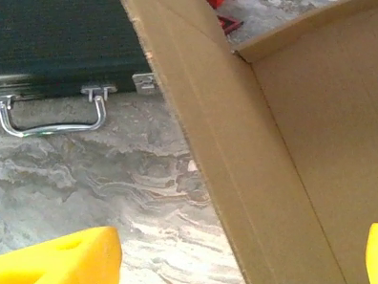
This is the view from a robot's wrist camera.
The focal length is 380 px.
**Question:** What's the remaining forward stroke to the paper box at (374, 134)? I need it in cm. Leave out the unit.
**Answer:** 19.4

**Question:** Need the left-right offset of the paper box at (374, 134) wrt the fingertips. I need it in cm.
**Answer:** right by 10.7

